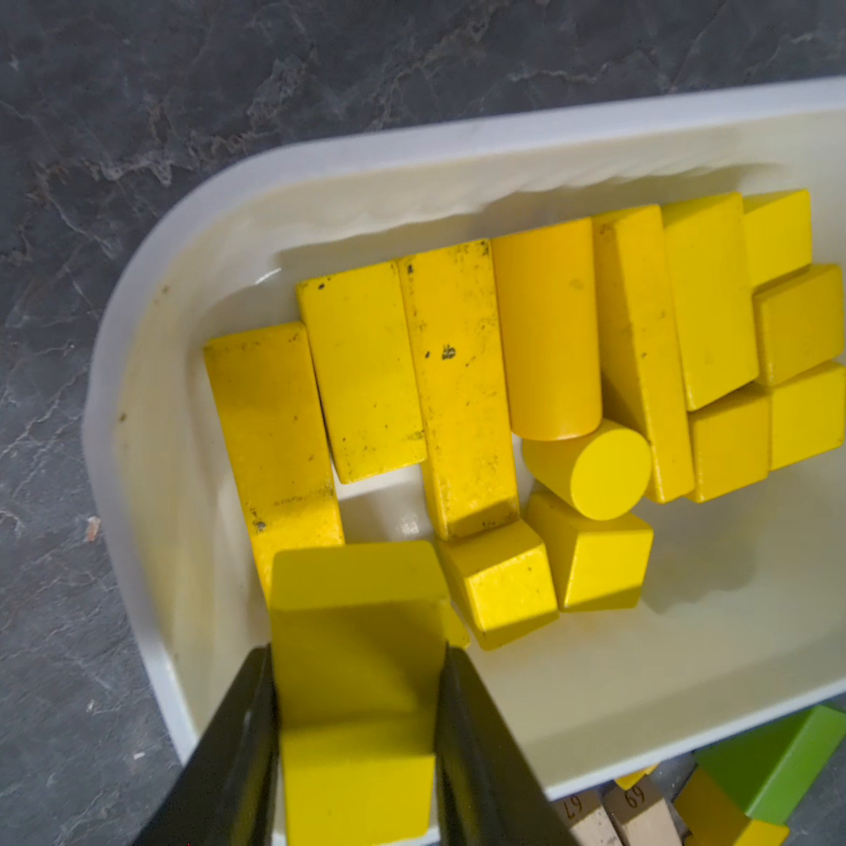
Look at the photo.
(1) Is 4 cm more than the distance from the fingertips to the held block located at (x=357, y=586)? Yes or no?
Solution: yes
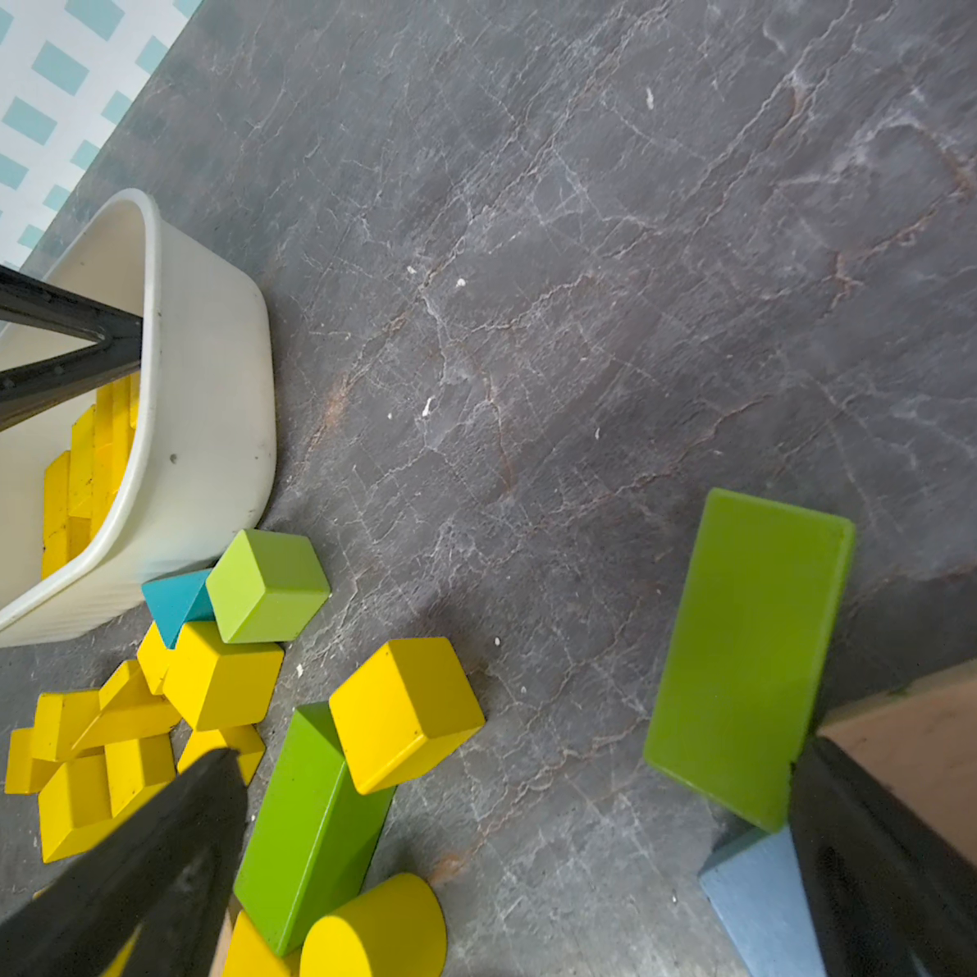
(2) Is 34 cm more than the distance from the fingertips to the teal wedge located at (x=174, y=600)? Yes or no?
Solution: yes
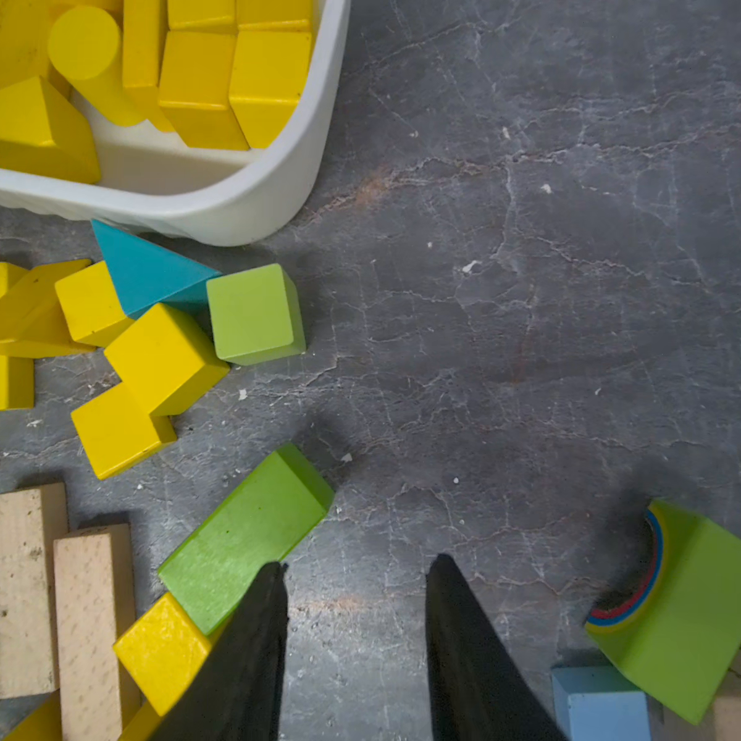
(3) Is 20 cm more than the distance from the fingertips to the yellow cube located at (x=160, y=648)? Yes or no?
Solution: yes
